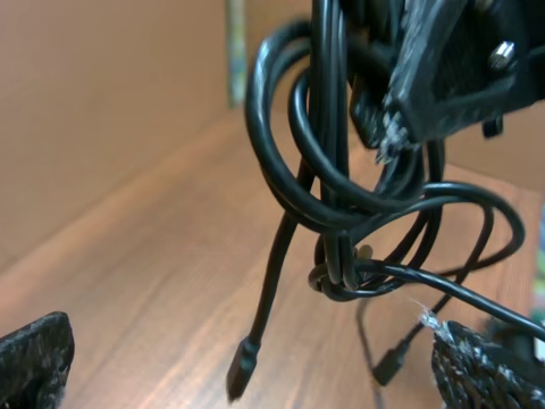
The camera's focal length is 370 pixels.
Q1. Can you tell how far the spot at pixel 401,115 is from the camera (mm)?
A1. Approximately 103 millimetres.

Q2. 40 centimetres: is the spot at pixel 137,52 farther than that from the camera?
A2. Yes.

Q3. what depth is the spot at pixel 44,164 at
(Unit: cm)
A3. Maybe 64.1 centimetres.

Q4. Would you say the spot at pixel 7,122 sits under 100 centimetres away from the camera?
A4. Yes.

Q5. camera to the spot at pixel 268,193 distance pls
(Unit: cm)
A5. It's 80.2 centimetres away.

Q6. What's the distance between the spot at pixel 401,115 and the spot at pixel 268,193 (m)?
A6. About 0.701 metres, straight-line.

